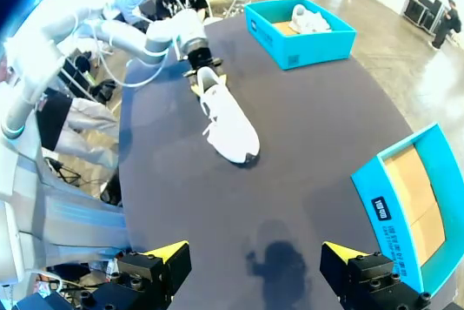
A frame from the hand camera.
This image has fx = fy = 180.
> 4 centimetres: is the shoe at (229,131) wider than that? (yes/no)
yes
